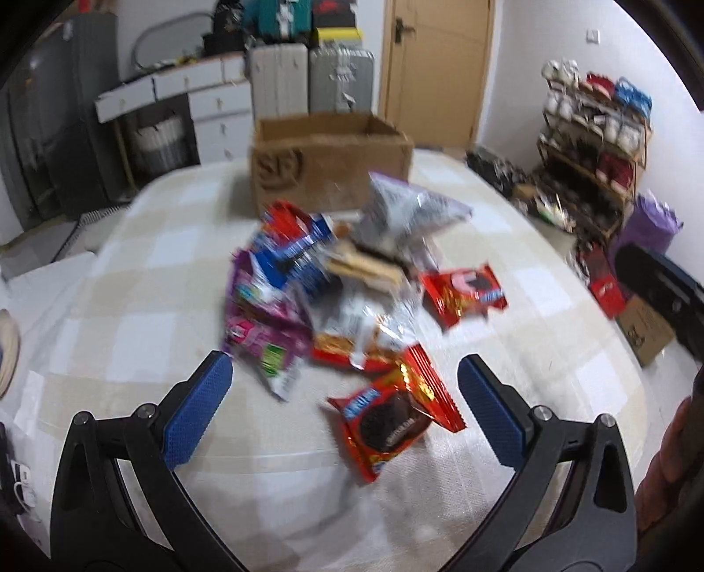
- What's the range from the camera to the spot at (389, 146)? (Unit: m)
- Roughly 0.284 m.
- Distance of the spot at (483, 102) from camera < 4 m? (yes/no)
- yes
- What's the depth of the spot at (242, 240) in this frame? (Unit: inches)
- It's 12.5 in away.
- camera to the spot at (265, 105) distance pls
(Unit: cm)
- Somewhere near 137.7 cm.
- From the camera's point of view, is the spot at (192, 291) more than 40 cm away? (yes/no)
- no
